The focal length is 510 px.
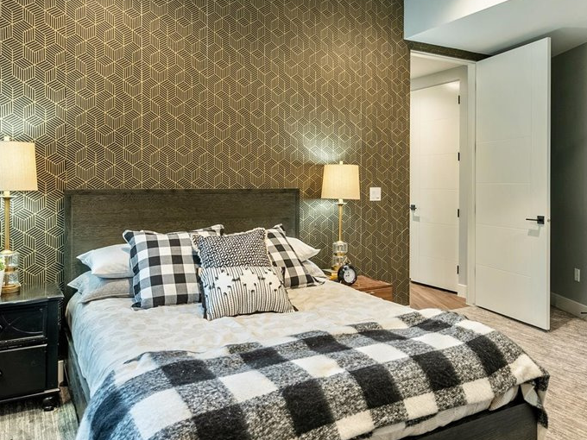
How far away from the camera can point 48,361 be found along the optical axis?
2.96m

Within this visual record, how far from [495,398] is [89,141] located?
2.74 m

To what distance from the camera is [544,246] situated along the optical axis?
12.9 ft

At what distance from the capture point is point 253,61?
3.71 metres

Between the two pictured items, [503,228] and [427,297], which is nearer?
[503,228]

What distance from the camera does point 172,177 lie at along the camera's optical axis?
3.55 meters

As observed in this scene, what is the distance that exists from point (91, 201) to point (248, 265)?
117 centimetres

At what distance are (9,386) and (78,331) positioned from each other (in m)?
0.53

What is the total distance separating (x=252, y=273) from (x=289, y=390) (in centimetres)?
112

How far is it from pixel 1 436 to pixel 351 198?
2.36 meters

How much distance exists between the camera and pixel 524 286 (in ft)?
13.7

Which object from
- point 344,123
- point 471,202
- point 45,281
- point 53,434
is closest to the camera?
point 53,434

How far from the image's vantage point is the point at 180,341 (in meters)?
2.24

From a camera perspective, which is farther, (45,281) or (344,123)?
(344,123)

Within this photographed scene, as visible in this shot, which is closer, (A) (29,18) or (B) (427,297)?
(A) (29,18)

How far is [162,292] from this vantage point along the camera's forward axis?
2.82 m

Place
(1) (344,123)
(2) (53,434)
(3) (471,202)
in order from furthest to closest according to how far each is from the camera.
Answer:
(3) (471,202) → (1) (344,123) → (2) (53,434)

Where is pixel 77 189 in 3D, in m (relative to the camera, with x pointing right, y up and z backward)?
(-1.29, 0.20, -3.32)

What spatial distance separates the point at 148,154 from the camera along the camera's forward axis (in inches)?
137

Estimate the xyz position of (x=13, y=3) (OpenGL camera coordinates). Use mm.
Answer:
(-1601, 1265, -3132)

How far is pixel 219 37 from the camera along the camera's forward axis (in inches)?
142

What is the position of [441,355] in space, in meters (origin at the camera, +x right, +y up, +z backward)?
(0.56, -0.51, -1.90)

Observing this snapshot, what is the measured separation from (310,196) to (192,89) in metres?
1.17
